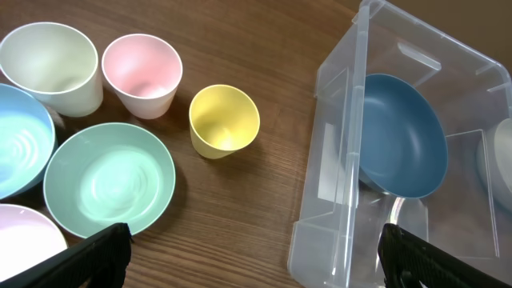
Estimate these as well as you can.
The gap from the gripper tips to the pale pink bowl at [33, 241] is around 286 millimeters.
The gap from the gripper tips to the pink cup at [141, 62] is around 282 millimeters.
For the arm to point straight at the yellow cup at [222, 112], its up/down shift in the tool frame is 38 millimeters down.
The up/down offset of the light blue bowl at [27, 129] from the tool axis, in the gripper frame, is 38 millimeters down.
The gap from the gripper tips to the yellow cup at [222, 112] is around 254 millimeters.
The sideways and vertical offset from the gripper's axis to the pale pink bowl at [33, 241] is 225 millimeters left and 130 millimeters down.
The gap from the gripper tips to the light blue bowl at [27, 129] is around 322 millimeters.
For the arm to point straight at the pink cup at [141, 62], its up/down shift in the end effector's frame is 24 millimeters up.
